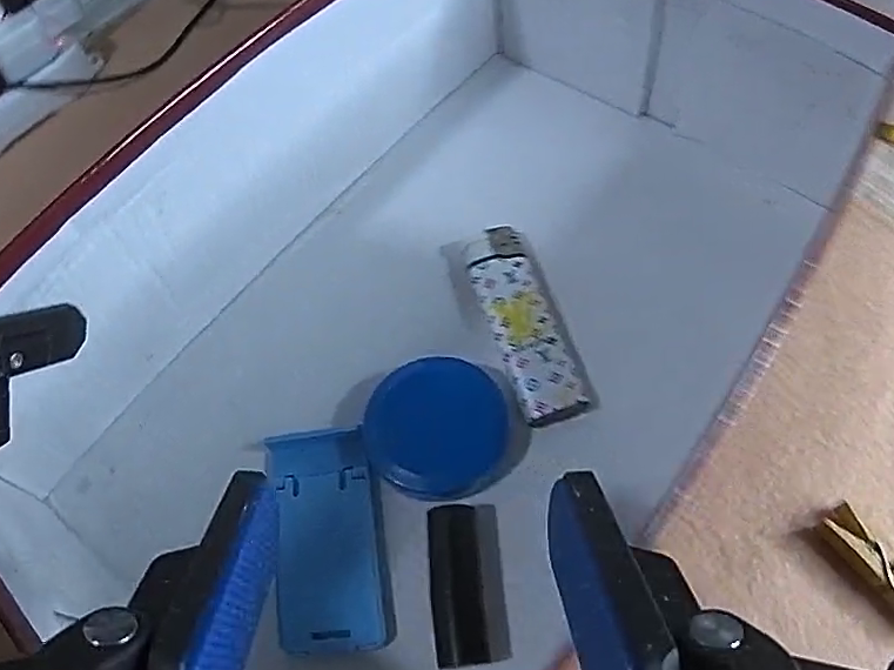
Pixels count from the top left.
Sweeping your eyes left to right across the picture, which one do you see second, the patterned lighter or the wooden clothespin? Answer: the wooden clothespin
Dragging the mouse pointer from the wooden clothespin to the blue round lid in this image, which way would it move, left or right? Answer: left
